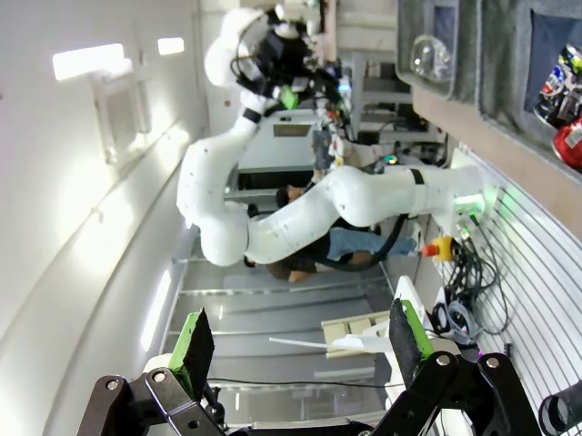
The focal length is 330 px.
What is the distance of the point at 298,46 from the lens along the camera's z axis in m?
0.501

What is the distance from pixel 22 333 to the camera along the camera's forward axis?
1.288 meters

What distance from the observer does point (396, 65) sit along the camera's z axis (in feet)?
2.332

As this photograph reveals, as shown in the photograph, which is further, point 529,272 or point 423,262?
point 423,262

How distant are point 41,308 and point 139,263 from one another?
1.325 metres

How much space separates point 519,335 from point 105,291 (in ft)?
8.215

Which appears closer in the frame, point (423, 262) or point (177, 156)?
point (423, 262)

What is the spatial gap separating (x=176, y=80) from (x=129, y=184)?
1803 mm

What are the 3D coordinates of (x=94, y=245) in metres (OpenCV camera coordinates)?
(-1.374, 0.145, 2.068)

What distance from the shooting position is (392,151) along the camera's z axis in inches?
96.71

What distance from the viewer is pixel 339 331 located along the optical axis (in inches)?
128.12

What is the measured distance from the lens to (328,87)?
1.768 feet

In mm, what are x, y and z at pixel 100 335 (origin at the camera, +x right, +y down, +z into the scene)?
(-1368, 804, 2053)

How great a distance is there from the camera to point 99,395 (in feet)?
0.267

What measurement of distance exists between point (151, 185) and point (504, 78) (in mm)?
3171

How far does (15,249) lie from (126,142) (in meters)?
1.508

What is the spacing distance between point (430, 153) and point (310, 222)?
2.088 m

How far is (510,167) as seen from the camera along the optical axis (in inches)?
18.14

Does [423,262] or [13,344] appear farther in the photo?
[423,262]

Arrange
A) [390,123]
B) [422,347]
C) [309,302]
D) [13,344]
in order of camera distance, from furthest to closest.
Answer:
[309,302] > [390,123] > [13,344] > [422,347]

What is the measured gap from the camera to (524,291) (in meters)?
0.592

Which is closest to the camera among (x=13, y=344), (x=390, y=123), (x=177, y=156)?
(x=13, y=344)

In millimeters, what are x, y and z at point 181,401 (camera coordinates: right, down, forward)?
(-32, 53, 86)
